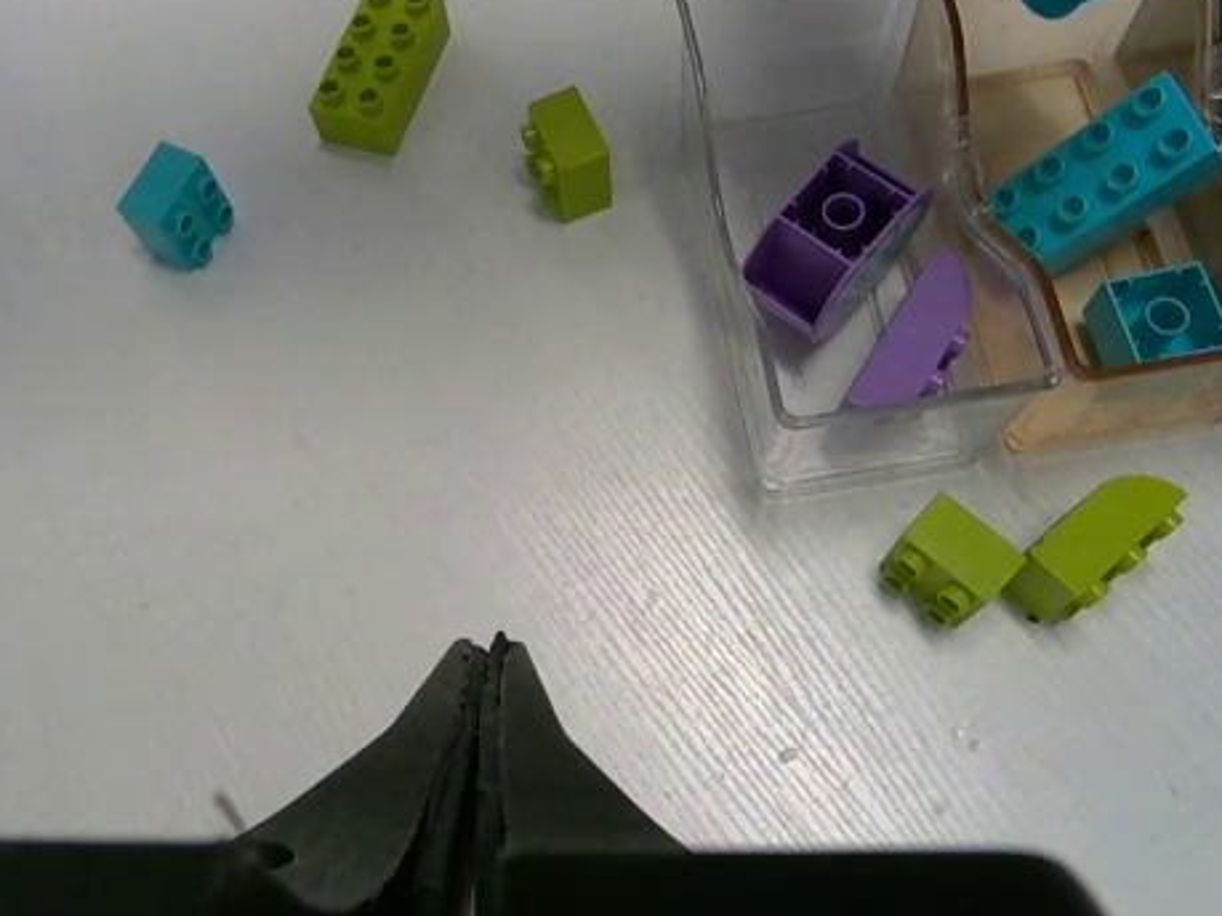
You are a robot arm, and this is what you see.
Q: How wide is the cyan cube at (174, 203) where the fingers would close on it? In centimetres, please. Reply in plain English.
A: A gripper closing on the cyan cube at (174, 203) needs an opening of about 3.4 centimetres.
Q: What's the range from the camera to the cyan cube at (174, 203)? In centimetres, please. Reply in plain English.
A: The distance between the lens and the cyan cube at (174, 203) is 37.0 centimetres.
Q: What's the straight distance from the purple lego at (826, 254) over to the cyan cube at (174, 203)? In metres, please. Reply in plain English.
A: Going straight from the purple lego at (826, 254) to the cyan cube at (174, 203) covers 0.227 metres.
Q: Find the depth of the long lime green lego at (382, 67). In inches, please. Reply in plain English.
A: Seen from the camera, the long lime green lego at (382, 67) lies at a depth of 15.5 inches.
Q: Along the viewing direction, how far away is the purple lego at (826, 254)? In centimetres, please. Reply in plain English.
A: From where the picture was taken, the purple lego at (826, 254) is about 32.3 centimetres away.
